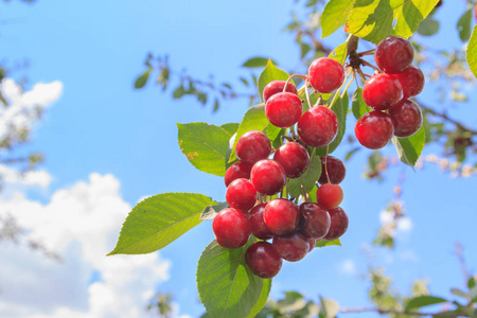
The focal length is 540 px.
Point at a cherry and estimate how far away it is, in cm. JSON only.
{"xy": [231, 228], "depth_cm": 26.0}
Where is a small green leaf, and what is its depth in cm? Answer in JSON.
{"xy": [159, 222], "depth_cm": 29.0}
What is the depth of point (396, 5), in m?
0.277
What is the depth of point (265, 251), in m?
0.270
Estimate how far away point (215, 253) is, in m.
0.278
